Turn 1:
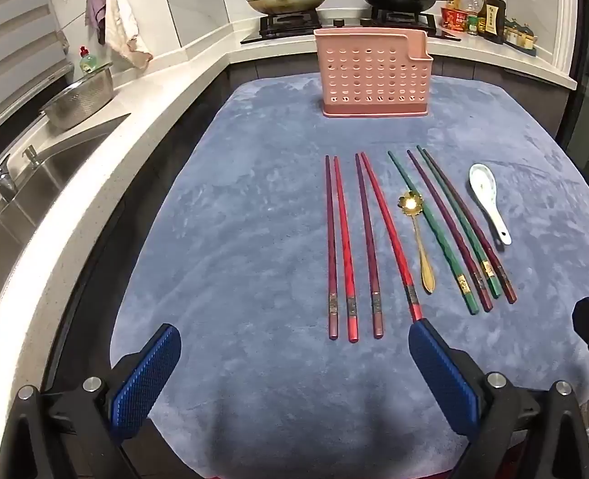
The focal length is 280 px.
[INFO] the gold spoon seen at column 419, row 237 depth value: 26.5 cm
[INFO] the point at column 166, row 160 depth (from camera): 47.8 cm
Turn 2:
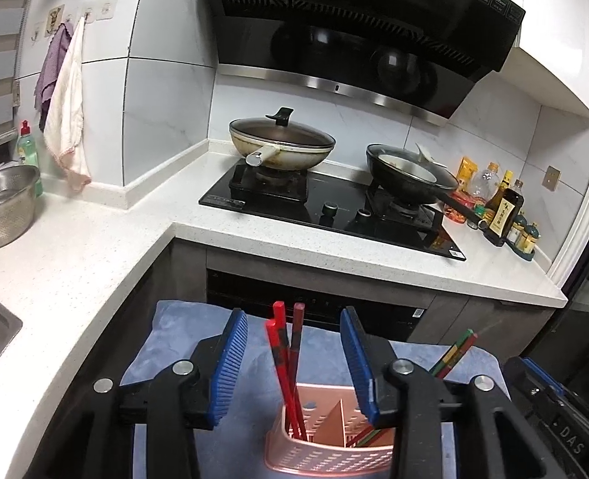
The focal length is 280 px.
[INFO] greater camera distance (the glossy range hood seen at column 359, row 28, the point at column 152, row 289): The glossy range hood seen at column 359, row 28
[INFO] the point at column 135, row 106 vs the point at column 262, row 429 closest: The point at column 262, row 429
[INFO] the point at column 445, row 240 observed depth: 77.3 cm
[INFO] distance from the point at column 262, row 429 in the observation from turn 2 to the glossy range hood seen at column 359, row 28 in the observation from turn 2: 98.8 cm
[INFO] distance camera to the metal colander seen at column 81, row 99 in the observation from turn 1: 52.4 cm
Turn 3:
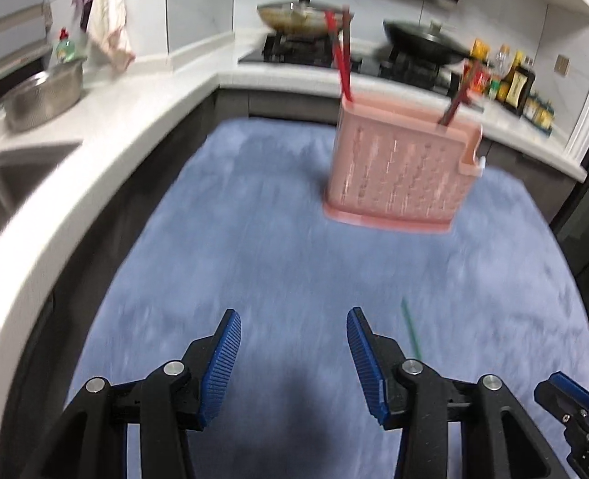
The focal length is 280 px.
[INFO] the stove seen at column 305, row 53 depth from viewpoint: 76.1 cm
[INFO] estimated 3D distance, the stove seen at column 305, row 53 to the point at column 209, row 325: 86.4 cm
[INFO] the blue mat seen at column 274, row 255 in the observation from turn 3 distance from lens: 30.1 cm
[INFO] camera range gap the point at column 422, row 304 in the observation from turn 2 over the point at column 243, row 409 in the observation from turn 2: 34.8 cm
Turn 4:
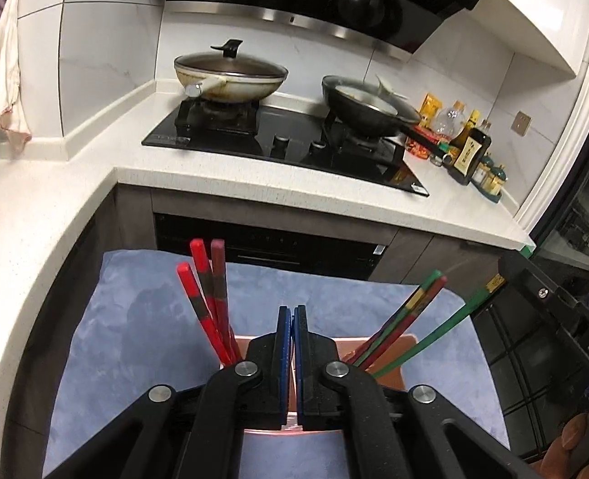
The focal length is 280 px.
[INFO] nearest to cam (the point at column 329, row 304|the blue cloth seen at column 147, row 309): The blue cloth seen at column 147, row 309
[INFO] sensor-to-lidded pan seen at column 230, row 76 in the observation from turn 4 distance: 55.7 cm
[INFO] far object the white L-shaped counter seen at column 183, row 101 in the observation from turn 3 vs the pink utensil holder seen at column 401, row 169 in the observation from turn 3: The white L-shaped counter
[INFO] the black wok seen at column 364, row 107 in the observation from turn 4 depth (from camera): 65.0 cm
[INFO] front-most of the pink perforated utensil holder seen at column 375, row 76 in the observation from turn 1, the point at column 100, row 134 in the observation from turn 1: The pink perforated utensil holder seen at column 375, row 76 in the observation from turn 1
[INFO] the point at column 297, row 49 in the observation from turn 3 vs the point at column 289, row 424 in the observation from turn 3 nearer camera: The point at column 289, row 424 in the observation from turn 3
